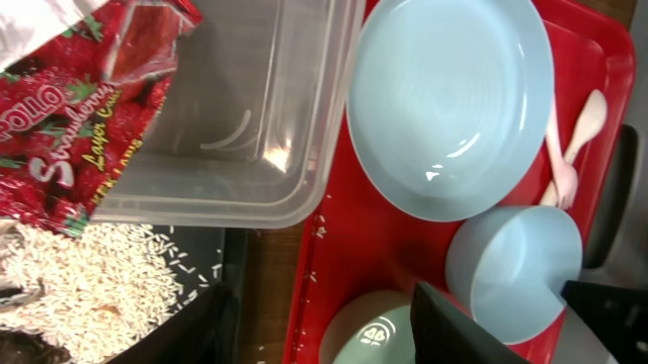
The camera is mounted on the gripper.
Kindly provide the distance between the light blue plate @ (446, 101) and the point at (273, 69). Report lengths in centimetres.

Approx. 13.7 cm

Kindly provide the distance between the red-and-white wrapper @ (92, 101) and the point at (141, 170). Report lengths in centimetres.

Approx. 7.5 cm

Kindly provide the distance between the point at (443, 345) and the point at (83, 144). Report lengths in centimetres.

Approx. 12.3 cm

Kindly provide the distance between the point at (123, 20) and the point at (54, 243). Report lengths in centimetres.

Approx. 13.4 cm

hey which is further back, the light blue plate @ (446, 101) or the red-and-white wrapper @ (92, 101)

The light blue plate

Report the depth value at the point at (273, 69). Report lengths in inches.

Approx. 8.3 in

